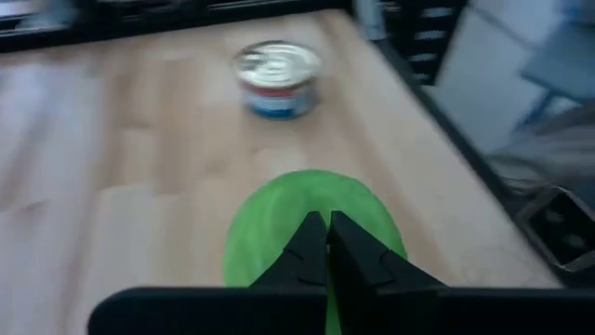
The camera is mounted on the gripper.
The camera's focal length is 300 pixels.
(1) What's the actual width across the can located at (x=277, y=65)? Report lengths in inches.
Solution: That'd be about 2.9 inches.
